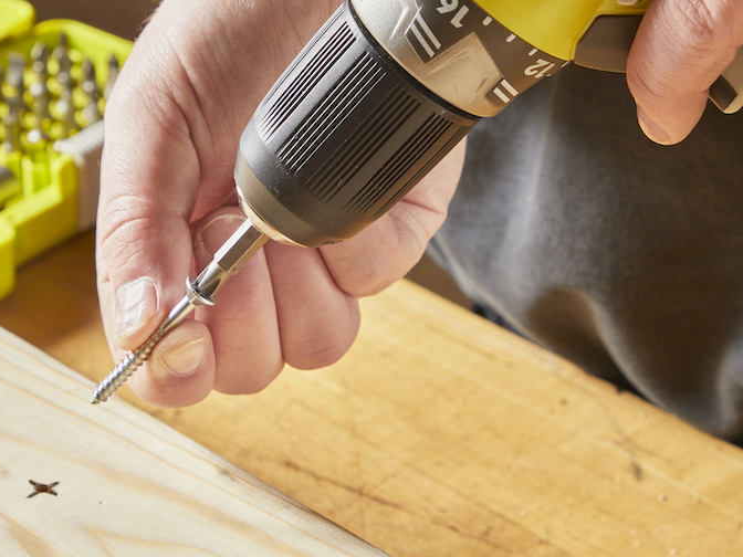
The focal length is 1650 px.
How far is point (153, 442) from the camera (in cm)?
48.1
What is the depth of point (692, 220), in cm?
61.0
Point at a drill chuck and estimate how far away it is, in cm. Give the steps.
Location: (341, 139)
Edges: (258, 227), (404, 70)
Size in the image = √((404 - 258)² + (227 - 70)²) = 214 px
True size ≈ 5.8 cm
Distance = focal length × true size / size in the image = 1650 × 5.8 / 214 = 44.7 cm
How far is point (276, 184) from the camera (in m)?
0.452
